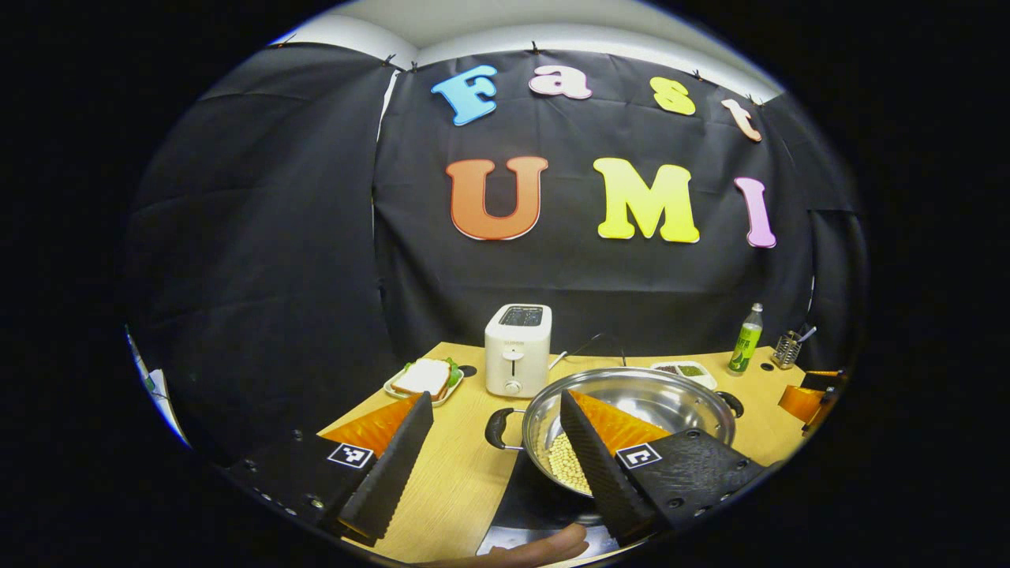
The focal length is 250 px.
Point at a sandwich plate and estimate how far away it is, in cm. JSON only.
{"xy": [423, 379], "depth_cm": 41.8}
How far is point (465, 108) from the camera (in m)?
0.661
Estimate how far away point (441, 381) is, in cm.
42.0
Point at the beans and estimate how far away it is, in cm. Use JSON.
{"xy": [565, 467], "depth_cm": 20.6}
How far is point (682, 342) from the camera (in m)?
0.656
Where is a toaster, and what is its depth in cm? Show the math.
Location: (518, 349)
Endpoints: (484, 349), (549, 352)
Size in the image = sqrt((549 - 484)**2 + (352 - 349)**2) = 65 px
True size ~ 11.1 cm
Depth = focal length * true size / size in the image = 250 * 11.1 / 65 = 42.7 cm
